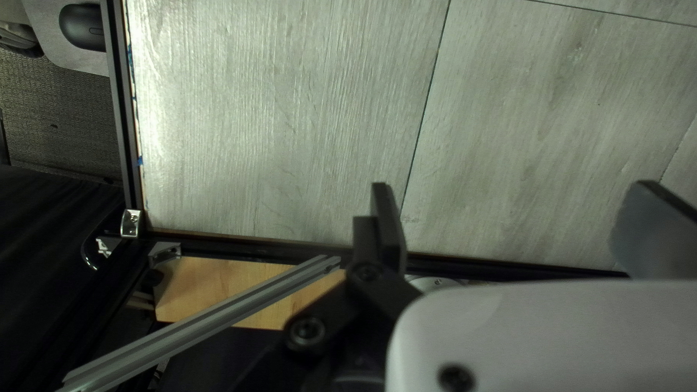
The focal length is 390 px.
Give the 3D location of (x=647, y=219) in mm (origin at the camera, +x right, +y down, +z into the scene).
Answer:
(104, 9, 133)

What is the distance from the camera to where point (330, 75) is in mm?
406

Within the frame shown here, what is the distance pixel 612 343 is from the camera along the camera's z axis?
71 millimetres

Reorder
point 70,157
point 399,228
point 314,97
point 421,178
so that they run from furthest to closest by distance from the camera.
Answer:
point 70,157 → point 421,178 → point 314,97 → point 399,228

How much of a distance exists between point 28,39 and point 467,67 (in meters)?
0.76

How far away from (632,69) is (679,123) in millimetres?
96

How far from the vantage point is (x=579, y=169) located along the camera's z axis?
1.522 feet

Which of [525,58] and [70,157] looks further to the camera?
[70,157]

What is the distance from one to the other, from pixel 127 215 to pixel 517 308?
490mm

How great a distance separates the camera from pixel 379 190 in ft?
0.46

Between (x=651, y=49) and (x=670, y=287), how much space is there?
0.44 m

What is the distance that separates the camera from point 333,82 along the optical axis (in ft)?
1.34

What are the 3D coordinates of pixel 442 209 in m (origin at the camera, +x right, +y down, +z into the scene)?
(0.122, 0.019, 0.484)

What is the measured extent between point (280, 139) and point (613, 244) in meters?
0.34

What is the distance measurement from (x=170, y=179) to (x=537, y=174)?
43.3 cm

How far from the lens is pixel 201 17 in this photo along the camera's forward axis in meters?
0.38

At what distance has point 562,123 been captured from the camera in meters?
0.44

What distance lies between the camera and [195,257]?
50.5cm

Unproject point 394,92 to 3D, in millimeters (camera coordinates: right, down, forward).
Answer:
(54, -109, 415)

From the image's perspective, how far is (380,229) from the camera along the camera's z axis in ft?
0.40

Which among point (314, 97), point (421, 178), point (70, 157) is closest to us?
point (314, 97)

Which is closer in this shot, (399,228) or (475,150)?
(399,228)

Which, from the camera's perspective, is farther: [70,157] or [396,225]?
[70,157]
